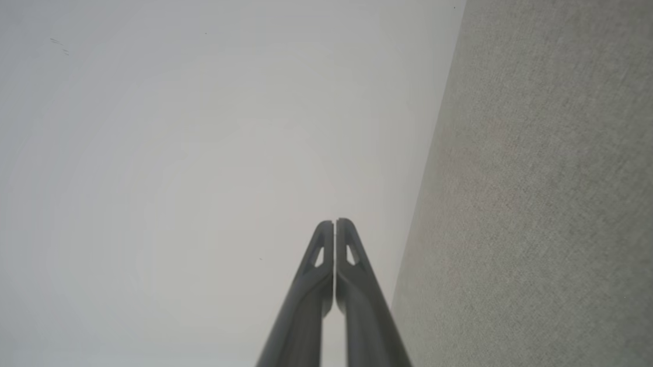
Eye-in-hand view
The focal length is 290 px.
How big is the depth gap between the point at [525, 139] and the point at [592, 45]? (Unit: cm)
4.9 centimetres
In this image, is the point at [276, 77] over 40 centimetres away from the camera?
Yes
What's the range from the camera to the point at [491, 235]? (Unit: cm)
22.6 centimetres
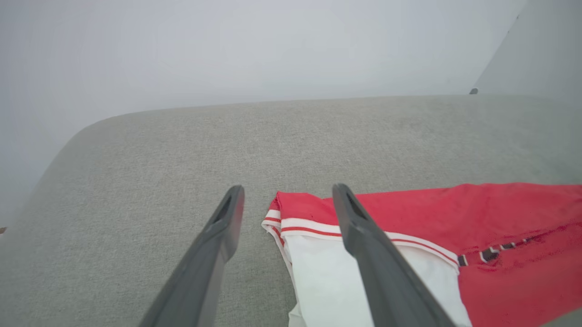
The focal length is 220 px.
In this image, is the point at [453, 260] over 40 centimetres away from the camera?
No
What's the range from the camera to the point at [239, 274]? (Unit: cm)
21.4 centimetres
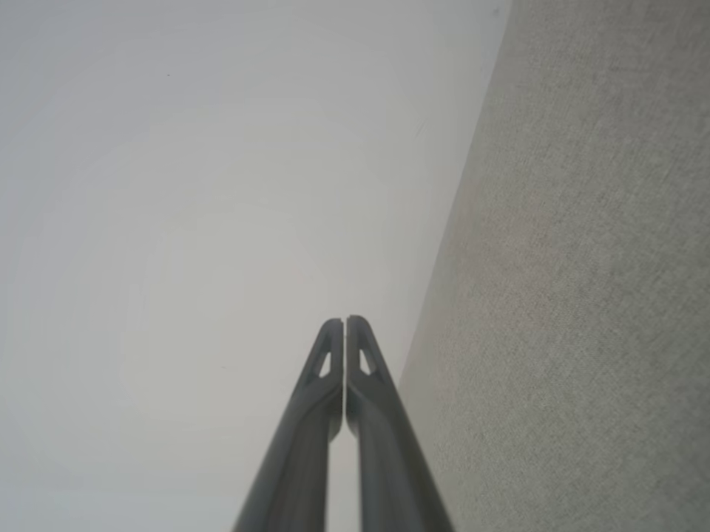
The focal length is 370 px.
In this image, is the point at [403, 35] over 91 centimetres away from the camera?
No
What's the range from the camera to the point at [610, 257]? (Unit: cm)
17.2 centimetres
